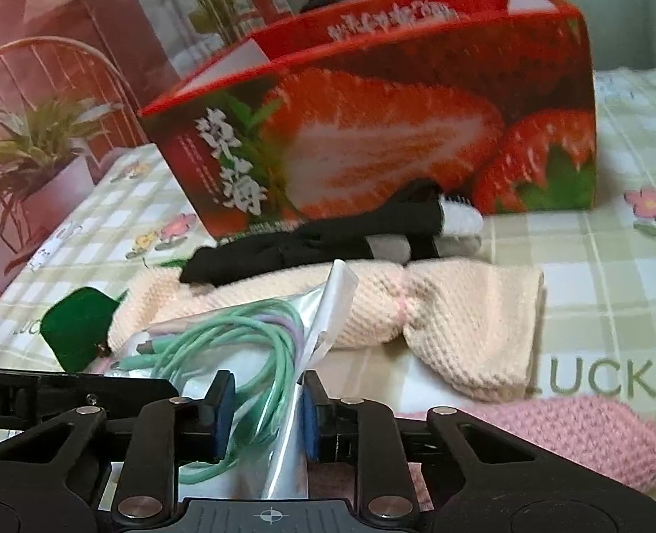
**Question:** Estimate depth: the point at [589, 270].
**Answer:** 210 mm

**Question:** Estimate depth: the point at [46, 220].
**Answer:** 601 mm

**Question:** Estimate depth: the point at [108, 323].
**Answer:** 280 mm

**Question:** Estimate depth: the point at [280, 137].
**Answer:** 272 mm

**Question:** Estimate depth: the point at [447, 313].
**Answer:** 186 mm

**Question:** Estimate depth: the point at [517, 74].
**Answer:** 200 mm

